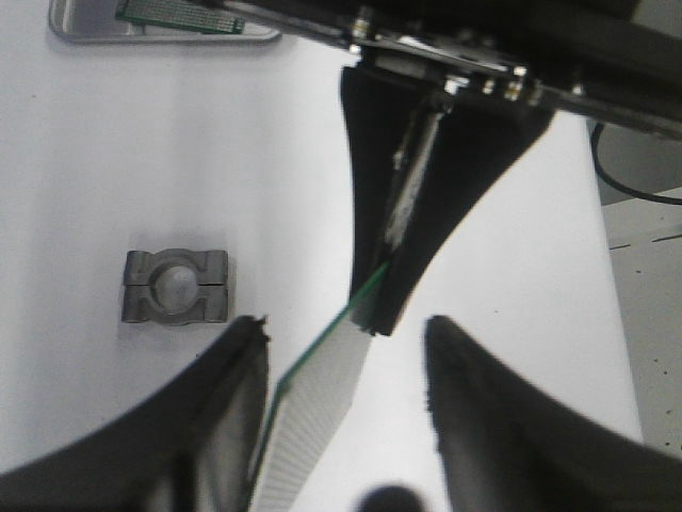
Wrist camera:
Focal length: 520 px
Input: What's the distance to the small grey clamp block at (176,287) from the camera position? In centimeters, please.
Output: 28.3 centimeters
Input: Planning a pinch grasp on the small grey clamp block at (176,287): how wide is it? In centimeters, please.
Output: 5.2 centimeters
